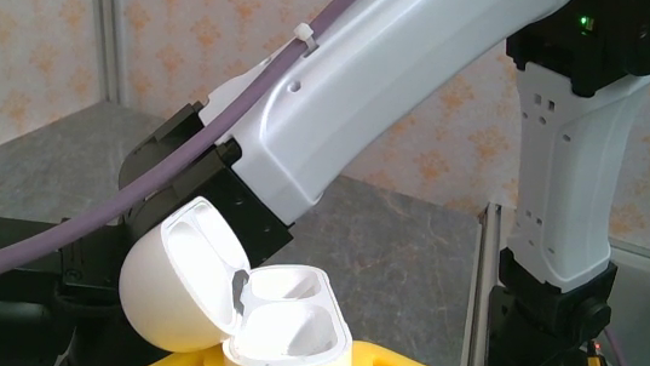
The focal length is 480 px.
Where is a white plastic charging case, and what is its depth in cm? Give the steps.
Pixel: (187, 274)
Opposite edges: (135, 245), (327, 362)
Size in pixels = √((327 - 135)² + (362 - 245)²) = 225 px
Real size ≈ 3.4 cm
Distance from the camera = focal length · real size / size in pixels = 480 · 3.4 / 225 = 7.3 cm
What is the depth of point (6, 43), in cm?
71.6
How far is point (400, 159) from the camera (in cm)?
78.4
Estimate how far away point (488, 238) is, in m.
0.670
